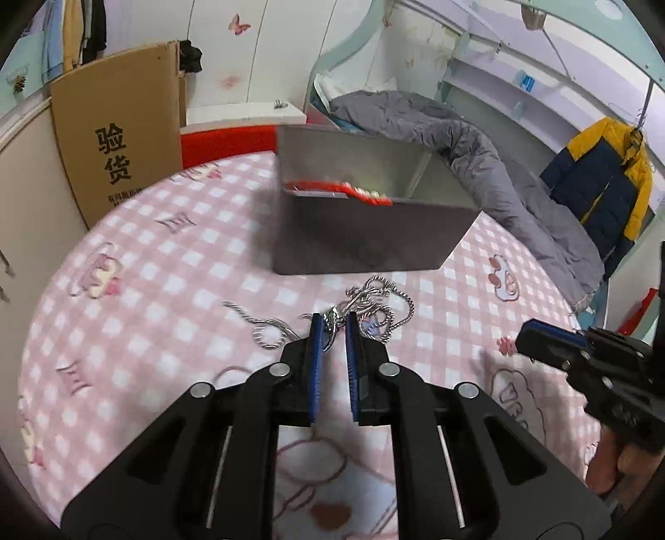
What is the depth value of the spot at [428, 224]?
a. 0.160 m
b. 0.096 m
a. 0.160 m

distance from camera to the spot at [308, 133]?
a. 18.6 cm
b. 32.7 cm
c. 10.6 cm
a. 18.6 cm

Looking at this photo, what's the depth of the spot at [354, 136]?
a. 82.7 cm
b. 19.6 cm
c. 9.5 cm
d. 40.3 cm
b. 19.6 cm

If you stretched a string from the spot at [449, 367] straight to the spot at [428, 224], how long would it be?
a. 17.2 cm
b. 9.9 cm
b. 9.9 cm

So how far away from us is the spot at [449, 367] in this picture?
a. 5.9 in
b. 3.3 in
a. 5.9 in

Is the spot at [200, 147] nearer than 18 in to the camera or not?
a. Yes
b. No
b. No

